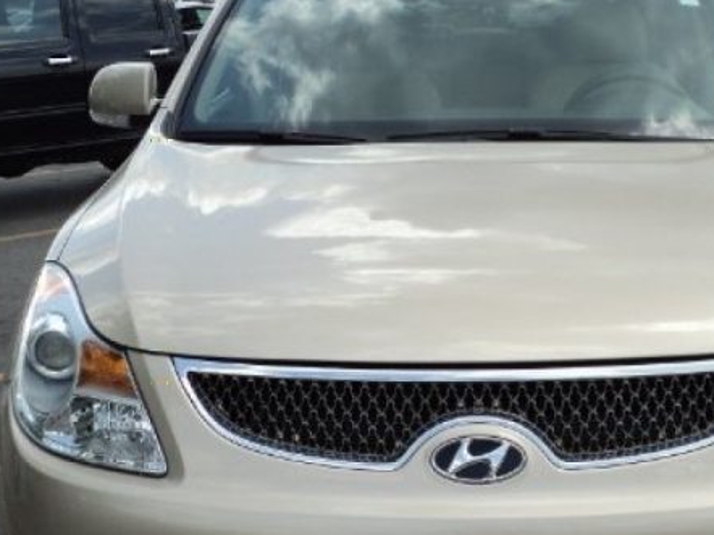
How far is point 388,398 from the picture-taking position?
2.29 metres

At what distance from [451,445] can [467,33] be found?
173 cm

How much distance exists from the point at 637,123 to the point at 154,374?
156 centimetres

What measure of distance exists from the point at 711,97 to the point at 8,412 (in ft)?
6.48

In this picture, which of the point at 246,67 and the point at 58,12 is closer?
the point at 246,67

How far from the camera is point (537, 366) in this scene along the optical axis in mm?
2261

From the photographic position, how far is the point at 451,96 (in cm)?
351

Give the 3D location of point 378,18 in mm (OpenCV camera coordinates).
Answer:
(64, -708, 3764)

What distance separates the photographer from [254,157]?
3234 millimetres

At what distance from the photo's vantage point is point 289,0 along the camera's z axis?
3947mm

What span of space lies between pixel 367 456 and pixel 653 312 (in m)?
0.57

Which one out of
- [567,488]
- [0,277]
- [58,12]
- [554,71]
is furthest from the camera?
[58,12]

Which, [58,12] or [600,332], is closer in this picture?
[600,332]

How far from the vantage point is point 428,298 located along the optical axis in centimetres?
239

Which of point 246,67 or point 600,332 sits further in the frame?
point 246,67

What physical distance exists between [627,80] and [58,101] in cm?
679

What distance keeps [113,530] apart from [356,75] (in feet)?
5.50

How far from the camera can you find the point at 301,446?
2.31 meters

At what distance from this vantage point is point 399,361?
2.28m

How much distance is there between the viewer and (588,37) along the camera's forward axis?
3.66m

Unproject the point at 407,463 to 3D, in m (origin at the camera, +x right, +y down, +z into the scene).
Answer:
(0.09, 0.34, 2.25)

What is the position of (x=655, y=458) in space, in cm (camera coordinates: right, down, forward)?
(51, 33, 223)

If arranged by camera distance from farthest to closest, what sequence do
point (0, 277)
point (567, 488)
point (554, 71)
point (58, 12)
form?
point (58, 12), point (0, 277), point (554, 71), point (567, 488)
